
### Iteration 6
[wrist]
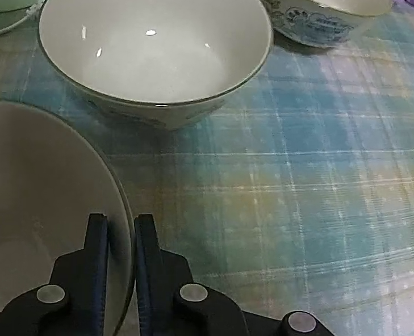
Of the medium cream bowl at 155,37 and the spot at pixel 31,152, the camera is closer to the spot at pixel 31,152.
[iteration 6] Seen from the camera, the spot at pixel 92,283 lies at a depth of 8.3 centimetres.
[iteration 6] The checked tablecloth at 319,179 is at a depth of 21.9 centimetres.

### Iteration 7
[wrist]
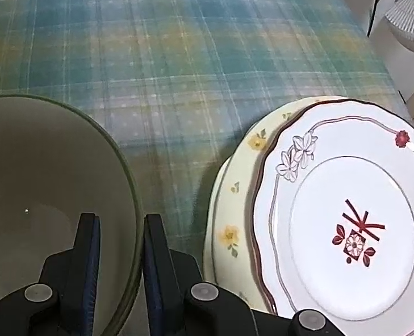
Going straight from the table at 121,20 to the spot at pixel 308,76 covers 18.2 centimetres.
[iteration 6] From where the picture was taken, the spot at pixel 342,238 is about 20.3 centimetres away.
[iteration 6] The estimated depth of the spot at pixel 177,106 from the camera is 14.4 centimetres.
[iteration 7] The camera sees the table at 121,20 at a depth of 29.6 centimetres.
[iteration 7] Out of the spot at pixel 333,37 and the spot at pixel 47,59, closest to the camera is the spot at pixel 47,59.
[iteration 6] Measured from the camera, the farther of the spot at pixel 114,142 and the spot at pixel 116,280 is the spot at pixel 114,142.
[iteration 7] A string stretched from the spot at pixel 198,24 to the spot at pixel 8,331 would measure 30.7 centimetres.
